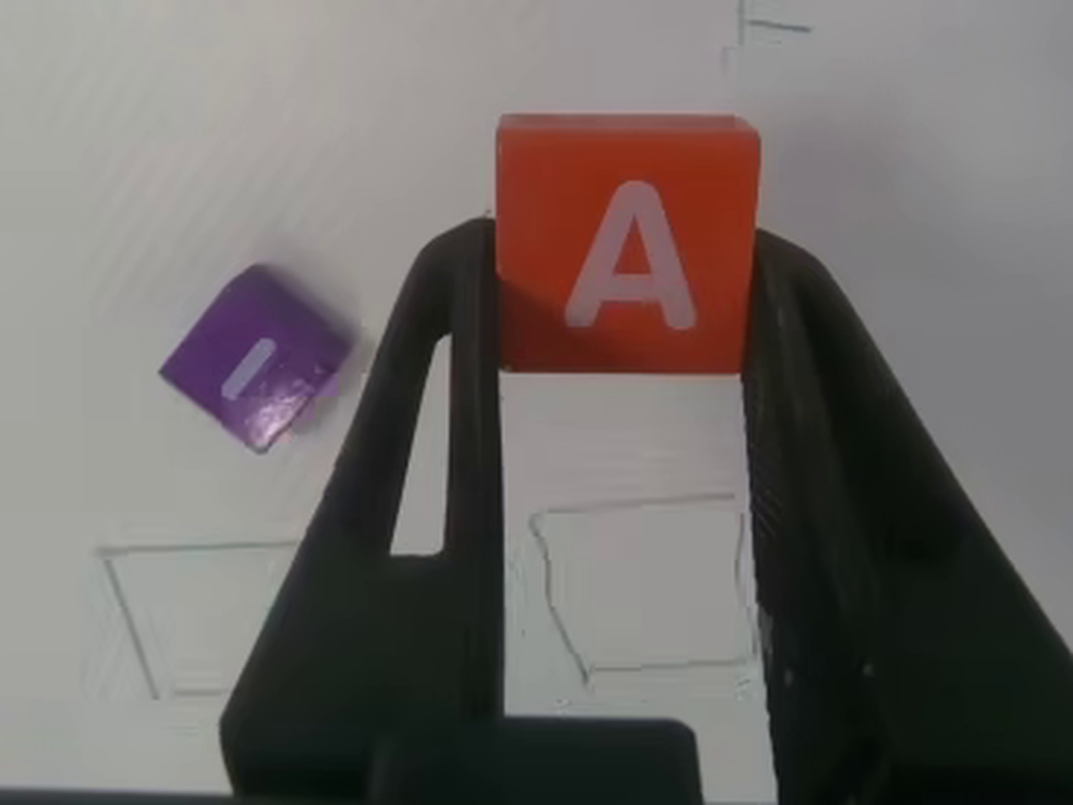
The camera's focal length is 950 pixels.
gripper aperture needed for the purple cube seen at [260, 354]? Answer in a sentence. Width-wise, the purple cube seen at [260, 354] comes in at 2.8 centimeters.
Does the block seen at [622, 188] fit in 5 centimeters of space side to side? yes
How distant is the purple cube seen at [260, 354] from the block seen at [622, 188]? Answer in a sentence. Measured point to point, the block seen at [622, 188] and the purple cube seen at [260, 354] are 11.8 centimeters apart.
